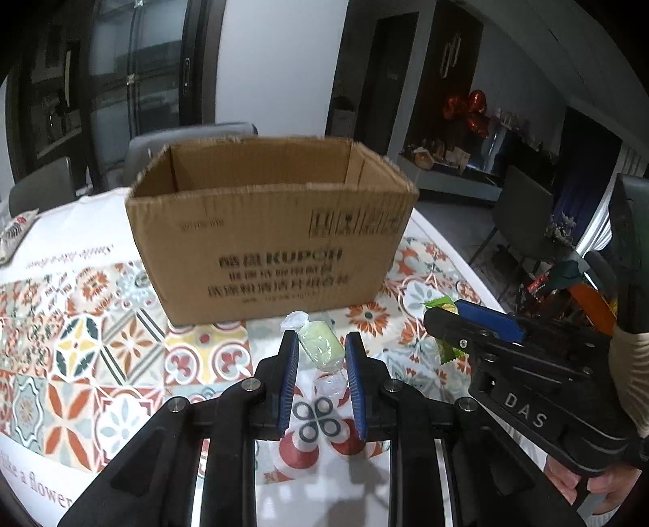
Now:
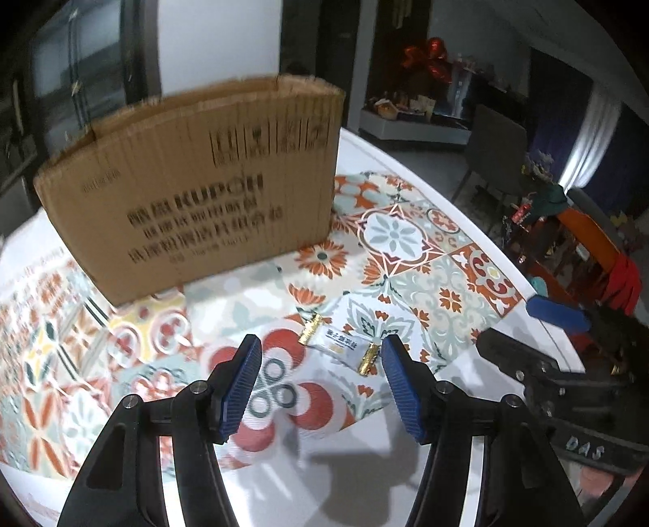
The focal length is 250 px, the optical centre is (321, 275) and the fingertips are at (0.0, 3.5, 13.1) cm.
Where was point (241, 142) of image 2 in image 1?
[335, 222]
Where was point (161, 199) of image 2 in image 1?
[255, 252]
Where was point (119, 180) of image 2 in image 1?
[221, 228]
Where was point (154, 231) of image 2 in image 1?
[239, 276]
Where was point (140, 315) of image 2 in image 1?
[201, 339]
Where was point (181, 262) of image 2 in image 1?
[251, 303]
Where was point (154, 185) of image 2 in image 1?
[252, 240]
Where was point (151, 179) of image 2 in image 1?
[250, 234]
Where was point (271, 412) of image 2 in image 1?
[317, 439]
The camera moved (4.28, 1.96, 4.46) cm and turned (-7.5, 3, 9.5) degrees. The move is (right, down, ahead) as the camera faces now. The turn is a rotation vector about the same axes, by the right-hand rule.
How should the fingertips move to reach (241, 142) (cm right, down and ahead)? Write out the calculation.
In image 1: (335, 222)
Lens distortion: too large to triangulate
Depth ≈ 13.7 cm
Right of the camera ≈ -5.0 cm
Down from the camera ≈ -8.5 cm
Offset = (right, down, depth) - fingertips = (-5.0, -8.5, 13.7) - (0.0, 3.5, 13.1) = (-5.0, -12.0, 0.6) cm
Between the fingers? no
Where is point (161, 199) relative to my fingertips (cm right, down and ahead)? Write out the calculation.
In image 1: (255, 252)
Lens distortion: too large to triangulate
Depth ≈ 13.8 cm
Right of the camera ≈ -10.8 cm
Down from the camera ≈ -5.2 cm
Offset = (right, down, depth) - fingertips = (-10.8, -5.2, 13.8) - (0.0, 3.5, 13.1) = (-10.8, -8.7, 0.7) cm
Between the fingers? no
